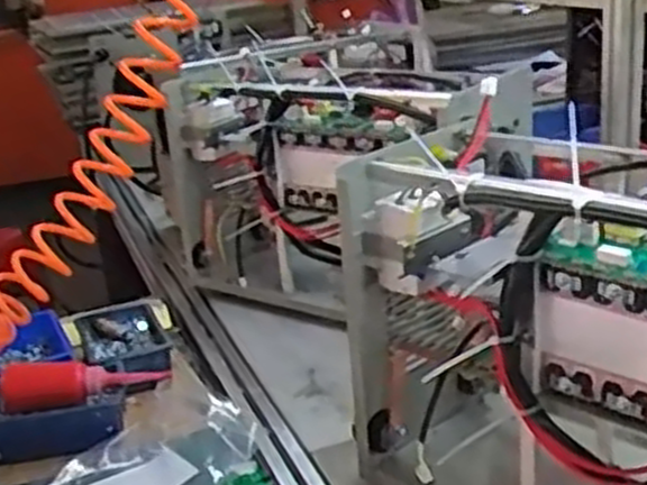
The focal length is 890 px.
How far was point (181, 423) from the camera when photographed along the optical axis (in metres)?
0.930

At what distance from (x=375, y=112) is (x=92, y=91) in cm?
173.3

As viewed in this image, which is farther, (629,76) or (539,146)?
(629,76)

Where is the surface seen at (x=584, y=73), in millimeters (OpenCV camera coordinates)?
(622, -403, 2150)

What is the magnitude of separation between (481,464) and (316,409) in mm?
226

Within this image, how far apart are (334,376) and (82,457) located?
31.6cm

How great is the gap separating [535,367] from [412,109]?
1.418 feet

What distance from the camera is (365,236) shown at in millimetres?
764

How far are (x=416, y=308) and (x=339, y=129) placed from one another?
404 mm

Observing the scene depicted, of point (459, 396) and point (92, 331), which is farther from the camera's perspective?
point (92, 331)

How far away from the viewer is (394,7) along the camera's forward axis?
238.7cm

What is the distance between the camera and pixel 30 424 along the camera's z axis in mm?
904

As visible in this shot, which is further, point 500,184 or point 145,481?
point 145,481

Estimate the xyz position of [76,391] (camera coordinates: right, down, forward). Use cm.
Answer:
(-26.1, 15.8, 93.8)

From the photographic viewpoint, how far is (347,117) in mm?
1155

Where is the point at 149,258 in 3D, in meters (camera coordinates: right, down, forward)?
(-0.295, 0.028, 1.512)

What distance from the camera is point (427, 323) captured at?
81.9cm

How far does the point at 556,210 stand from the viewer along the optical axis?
0.628 meters

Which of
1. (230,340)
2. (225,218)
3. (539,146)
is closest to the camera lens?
(539,146)

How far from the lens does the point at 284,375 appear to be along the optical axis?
1100 millimetres

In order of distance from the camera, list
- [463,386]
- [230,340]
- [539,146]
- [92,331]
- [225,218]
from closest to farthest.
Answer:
[539,146], [463,386], [92,331], [230,340], [225,218]

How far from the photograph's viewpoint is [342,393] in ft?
3.430

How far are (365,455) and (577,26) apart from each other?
4.803 ft
